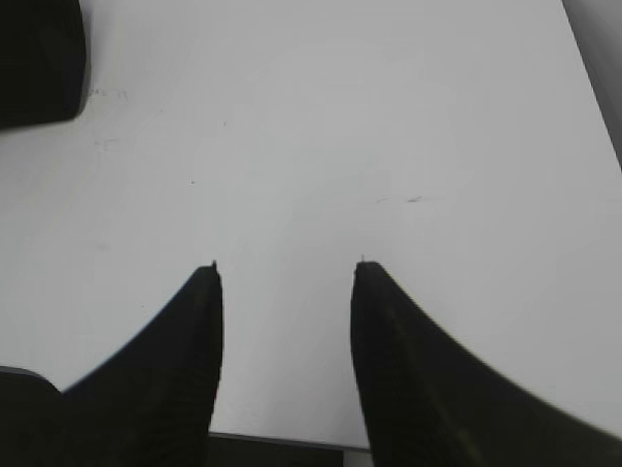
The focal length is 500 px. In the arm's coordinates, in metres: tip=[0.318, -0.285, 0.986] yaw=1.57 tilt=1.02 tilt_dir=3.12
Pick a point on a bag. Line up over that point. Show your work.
Bag: at (20, 49)
Going straight down, the gripper lands at: (275, 445)
Offset right in the picture ≈ -0.184 m
Offset up in the picture ≈ 0.251 m
Picture right, in the arm's axes = (cos(yaw), sin(yaw)) = (cos(1.57), sin(1.57)) = (0.001, 1.000)
Picture up, in the arm's axes = (-sin(yaw), cos(yaw)) = (-1.000, 0.001)
Move = offset right × picture right + offset up × picture up = -0.184 × (0.001, 1.000) + 0.251 × (-1.000, 0.001) = (-0.251, -0.184) m
New position = tip + move = (0.318, -0.285) + (-0.251, -0.184) = (0.067, -0.469) m
Distance to move = √((-0.251)² + (-0.184)²) = 0.311 m
Lined up to begin with (within 0.02 m)? 0.311 ≥ 0.02, so no
